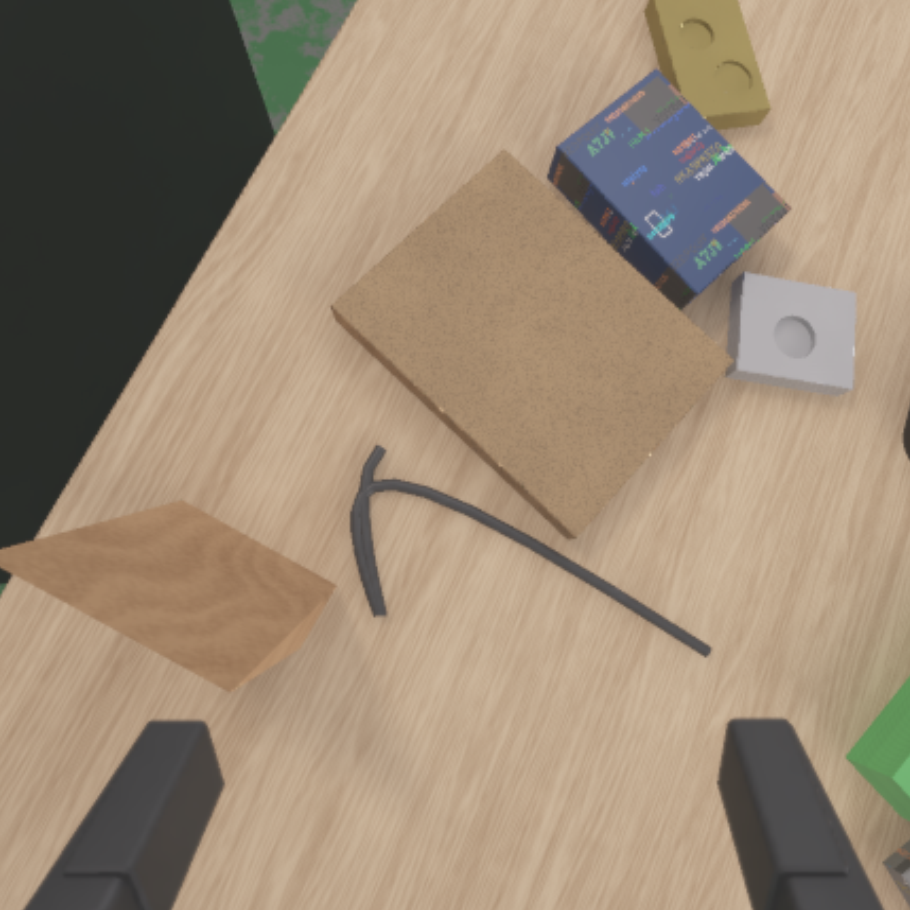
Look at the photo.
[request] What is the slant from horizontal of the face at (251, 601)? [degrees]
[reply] 75
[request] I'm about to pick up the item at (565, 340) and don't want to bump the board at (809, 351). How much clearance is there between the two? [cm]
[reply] 0.5
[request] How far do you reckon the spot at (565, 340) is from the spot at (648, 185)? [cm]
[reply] 10.2
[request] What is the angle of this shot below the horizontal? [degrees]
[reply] 81
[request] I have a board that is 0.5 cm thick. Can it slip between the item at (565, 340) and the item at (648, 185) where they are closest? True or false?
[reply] true
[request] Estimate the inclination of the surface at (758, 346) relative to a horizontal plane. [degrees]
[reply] 0
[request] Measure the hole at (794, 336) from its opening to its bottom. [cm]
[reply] 0.6
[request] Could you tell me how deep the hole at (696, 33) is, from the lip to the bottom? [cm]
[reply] 0.4
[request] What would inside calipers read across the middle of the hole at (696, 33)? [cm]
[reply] 2.3
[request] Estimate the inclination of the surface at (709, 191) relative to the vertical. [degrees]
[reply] 90
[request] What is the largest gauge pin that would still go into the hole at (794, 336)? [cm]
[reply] 2.6
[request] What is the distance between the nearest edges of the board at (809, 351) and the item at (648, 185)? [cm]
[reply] 0.8
